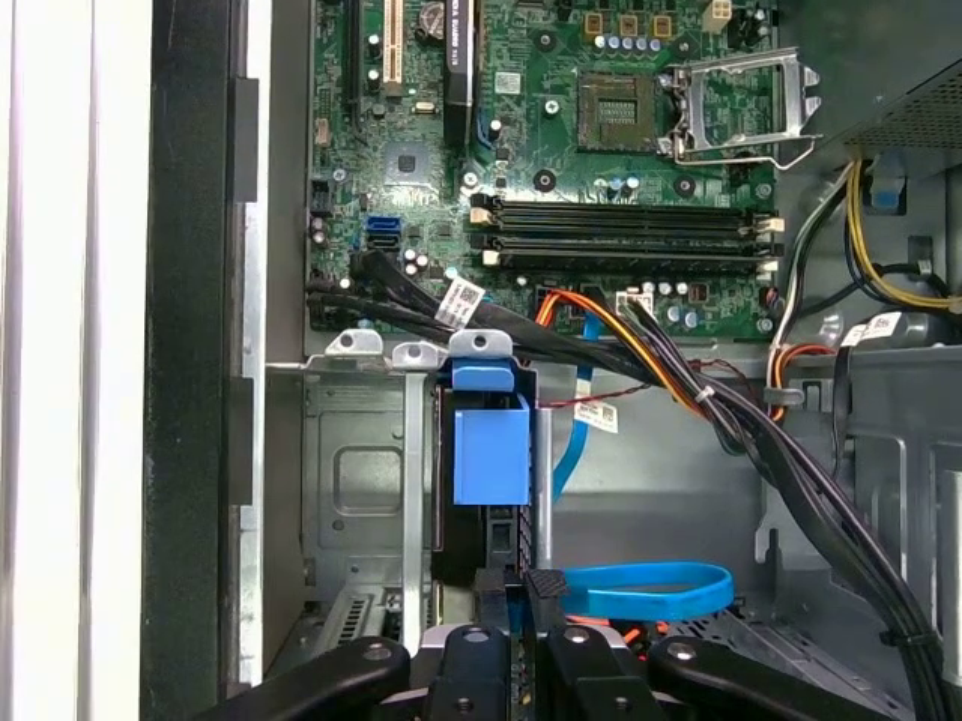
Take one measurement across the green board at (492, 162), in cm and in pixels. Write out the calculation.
Actual size ≈ 24.2 cm
Edge pixels: (312, 156), (772, 172)
Size in pixels = sqrt((772 - 312)^2 + (172 - 156)^2) = 460 px
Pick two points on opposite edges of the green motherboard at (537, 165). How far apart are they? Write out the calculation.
Actual size ≈ 24.3 cm
Edge pixels: (312, 160), (773, 171)
Size in pixels = sqrt((773 - 312)^2 + (171 - 160)^2) = 461 px
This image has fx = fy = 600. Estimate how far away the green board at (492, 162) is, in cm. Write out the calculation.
Depth = focal length * actual size / size in pixels = 600 * 24.2 / 460 = 31.6 cm
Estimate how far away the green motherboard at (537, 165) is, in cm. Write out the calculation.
Depth = focal length * actual size / size in pixels = 600 * 24.3 / 461 = 31.6 cm
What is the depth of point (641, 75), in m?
0.314
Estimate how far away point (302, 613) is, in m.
0.292
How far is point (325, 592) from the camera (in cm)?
30.8
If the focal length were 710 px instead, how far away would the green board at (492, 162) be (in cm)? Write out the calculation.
Depth = focal length * actual size / size in pixels = 710 * 24.2 / 460 = 37.4 cm
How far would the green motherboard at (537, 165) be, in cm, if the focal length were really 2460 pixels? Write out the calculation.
Depth = focal length * actual size / size in pixels = 2460 * 24.3 / 461 = 129.7 cm
